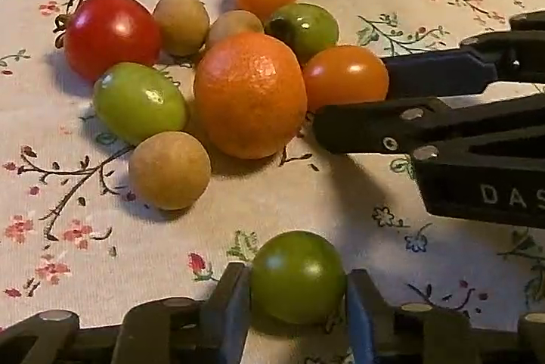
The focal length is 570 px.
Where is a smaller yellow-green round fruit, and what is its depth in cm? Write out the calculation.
Pixel: (168, 167)
Opposite edges: (128, 171), (210, 171)
Span in pixels = 210 - 128 = 82 px
Actual span: about 2.5 cm
Depth = focal length * actual span / span in pixels = 570 * 2.5 / 82 = 17.4 cm
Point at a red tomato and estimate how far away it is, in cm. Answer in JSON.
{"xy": [109, 30], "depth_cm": 19.4}
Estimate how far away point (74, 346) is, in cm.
8.9
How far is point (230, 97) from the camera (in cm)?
17.8
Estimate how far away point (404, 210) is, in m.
0.199
